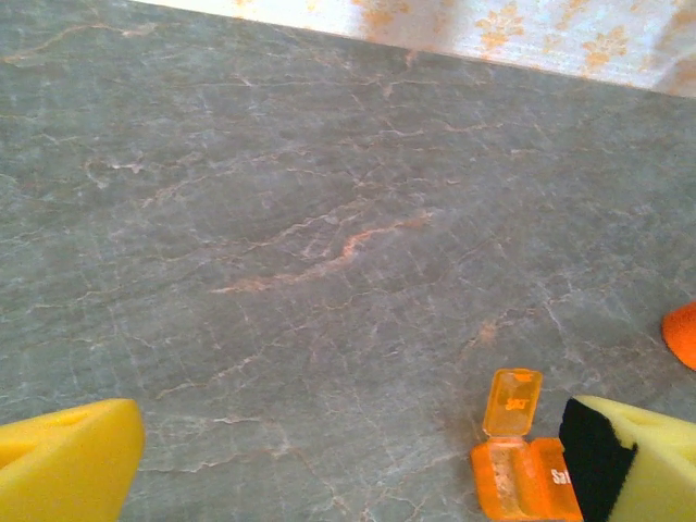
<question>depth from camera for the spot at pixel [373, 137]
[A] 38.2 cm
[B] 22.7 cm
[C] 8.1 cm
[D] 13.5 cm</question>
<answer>A</answer>
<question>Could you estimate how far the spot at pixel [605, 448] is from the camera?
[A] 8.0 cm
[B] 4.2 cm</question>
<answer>A</answer>
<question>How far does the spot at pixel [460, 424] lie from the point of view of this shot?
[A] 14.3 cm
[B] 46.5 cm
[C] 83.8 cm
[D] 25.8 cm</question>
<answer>D</answer>
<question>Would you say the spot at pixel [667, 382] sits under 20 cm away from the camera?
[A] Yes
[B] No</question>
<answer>B</answer>
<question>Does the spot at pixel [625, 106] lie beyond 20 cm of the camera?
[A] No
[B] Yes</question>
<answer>B</answer>
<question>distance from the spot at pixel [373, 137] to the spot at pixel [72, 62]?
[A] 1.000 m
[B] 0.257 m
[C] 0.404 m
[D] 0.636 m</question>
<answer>B</answer>
